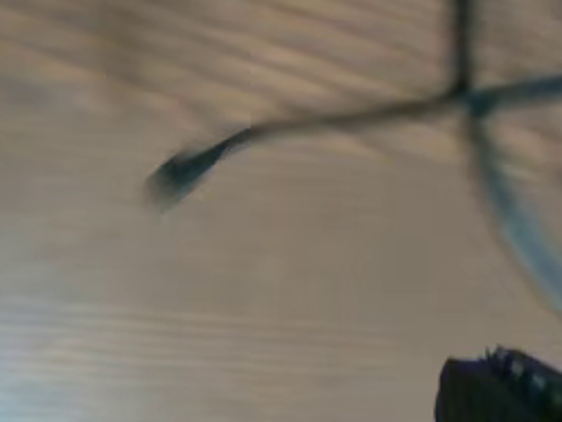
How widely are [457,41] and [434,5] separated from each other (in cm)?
2.2

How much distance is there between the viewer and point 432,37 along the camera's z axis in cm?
39.0

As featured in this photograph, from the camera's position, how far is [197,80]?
320 mm

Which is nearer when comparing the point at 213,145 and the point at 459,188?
the point at 213,145

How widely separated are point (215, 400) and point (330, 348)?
2.44 inches

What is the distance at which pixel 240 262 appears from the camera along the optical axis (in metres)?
0.333

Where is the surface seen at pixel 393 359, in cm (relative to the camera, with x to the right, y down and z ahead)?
(5.0, 7.0, 37.8)

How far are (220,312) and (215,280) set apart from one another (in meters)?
0.014

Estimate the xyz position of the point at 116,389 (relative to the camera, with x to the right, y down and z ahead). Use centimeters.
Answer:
(-6.8, 7.4, 30.3)

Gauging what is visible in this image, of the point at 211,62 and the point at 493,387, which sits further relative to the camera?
the point at 211,62

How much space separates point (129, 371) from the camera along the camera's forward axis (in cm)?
30.6

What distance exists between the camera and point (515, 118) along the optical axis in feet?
1.378

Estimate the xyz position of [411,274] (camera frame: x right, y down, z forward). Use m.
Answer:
(0.060, 0.030, 0.384)

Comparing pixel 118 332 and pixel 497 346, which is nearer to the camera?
pixel 118 332

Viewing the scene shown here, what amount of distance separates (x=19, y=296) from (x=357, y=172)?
171 mm

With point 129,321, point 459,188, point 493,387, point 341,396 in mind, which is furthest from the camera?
point 459,188

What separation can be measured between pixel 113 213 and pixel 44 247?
0.107 ft

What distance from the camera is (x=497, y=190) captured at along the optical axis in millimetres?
413

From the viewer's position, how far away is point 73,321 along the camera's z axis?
293mm

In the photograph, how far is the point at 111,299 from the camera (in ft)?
0.987

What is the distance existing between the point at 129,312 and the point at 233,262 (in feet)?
0.172

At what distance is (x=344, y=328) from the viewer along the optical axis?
363 millimetres

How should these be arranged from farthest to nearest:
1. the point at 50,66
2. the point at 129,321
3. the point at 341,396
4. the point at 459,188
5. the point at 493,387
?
1. the point at 459,188
2. the point at 341,396
3. the point at 129,321
4. the point at 50,66
5. the point at 493,387
